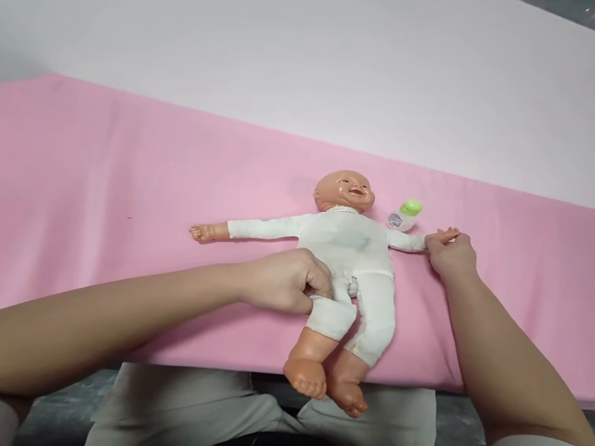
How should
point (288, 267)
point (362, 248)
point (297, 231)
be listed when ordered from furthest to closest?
point (297, 231), point (362, 248), point (288, 267)

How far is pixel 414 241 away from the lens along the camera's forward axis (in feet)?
1.481

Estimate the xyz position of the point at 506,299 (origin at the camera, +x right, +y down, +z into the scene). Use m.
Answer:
(0.414, 0.200, 0.405)

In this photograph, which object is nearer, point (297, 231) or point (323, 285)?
point (323, 285)

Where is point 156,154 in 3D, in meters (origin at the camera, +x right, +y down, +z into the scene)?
(-0.288, -0.187, 0.605)

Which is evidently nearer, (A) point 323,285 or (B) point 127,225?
(A) point 323,285

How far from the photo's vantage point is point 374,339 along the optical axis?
0.904 ft

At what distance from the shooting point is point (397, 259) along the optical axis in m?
0.447

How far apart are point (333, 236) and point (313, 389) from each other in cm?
25.3

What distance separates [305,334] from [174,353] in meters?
0.162

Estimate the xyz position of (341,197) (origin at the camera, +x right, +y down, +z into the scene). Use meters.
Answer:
(0.082, -0.059, 0.436)

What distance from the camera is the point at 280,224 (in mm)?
450

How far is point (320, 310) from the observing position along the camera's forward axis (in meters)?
0.272

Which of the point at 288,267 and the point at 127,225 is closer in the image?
the point at 288,267

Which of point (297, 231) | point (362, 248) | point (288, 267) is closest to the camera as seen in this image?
point (288, 267)

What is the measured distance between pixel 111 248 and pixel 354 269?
36.1 centimetres

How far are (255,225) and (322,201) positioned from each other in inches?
5.40

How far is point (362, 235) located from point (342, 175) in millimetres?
171

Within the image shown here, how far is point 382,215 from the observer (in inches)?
22.16

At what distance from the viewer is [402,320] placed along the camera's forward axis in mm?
349

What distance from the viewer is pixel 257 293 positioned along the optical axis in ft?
0.909

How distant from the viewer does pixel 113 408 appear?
0.383 m

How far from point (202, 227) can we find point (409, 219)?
386mm
